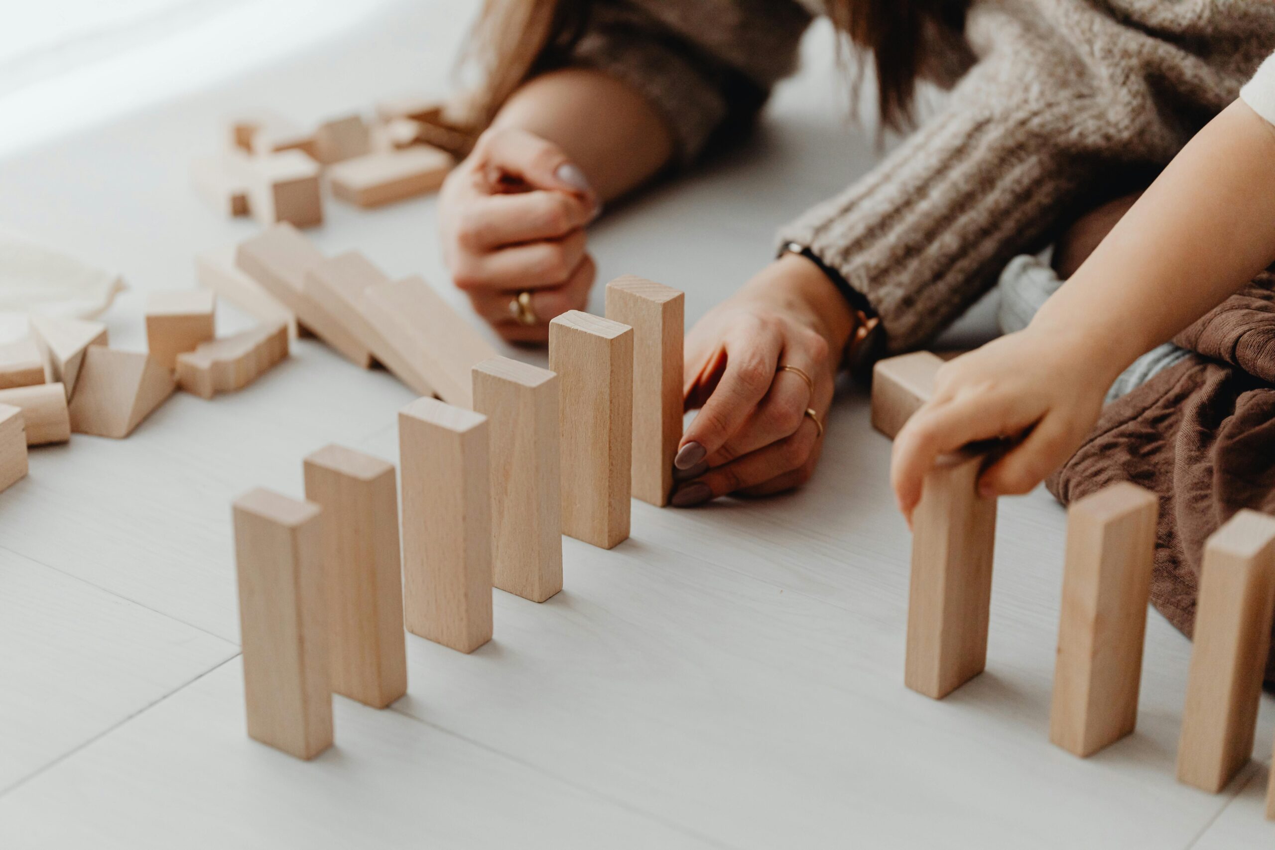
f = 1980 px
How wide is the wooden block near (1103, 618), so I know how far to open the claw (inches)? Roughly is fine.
1in
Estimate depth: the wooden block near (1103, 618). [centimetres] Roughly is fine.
54cm
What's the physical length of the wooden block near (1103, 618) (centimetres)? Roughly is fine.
8cm
